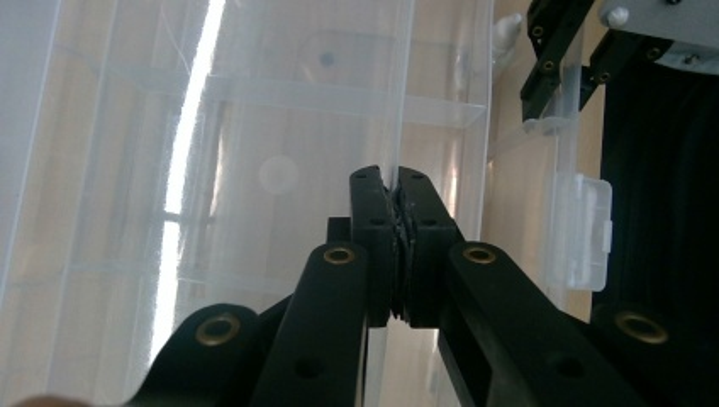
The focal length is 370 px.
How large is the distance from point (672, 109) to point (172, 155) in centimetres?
40.9

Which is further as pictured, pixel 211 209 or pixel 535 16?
pixel 211 209

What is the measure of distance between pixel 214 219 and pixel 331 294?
0.214m

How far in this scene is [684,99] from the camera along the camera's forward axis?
0.315 meters

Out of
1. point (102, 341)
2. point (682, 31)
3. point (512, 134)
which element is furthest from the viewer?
point (512, 134)

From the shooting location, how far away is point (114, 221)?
25.2cm

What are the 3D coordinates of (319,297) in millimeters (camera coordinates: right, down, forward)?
(-7, 17, 67)

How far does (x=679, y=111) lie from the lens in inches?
12.27

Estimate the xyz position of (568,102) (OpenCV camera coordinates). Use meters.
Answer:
(0.116, -0.056, 0.202)

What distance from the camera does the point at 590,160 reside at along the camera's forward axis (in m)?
0.303

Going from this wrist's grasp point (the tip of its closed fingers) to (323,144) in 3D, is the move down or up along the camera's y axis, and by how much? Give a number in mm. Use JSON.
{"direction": "up", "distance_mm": 37}

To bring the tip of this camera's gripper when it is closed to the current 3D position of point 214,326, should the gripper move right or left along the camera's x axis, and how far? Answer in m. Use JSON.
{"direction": "left", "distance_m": 0.030}

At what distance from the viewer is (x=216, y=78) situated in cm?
25.5

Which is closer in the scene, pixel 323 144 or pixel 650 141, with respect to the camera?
pixel 323 144

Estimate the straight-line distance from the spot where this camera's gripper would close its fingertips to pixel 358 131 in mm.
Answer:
159

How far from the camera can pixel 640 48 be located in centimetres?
19.4

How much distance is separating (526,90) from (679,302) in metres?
0.217

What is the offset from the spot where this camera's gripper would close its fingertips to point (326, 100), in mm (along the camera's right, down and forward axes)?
(-28, -68, 152)

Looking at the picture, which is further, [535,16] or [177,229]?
[177,229]

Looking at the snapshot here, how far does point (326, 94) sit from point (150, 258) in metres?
0.168

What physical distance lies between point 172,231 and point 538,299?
0.250m

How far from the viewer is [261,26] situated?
25.8 centimetres

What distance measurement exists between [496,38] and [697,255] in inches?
9.00

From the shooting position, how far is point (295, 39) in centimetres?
26.0

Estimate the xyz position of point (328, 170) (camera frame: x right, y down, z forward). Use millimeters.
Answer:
(-22, -23, 258)

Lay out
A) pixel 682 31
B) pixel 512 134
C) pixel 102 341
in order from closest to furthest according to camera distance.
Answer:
pixel 682 31
pixel 102 341
pixel 512 134

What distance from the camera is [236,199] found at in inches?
10.21
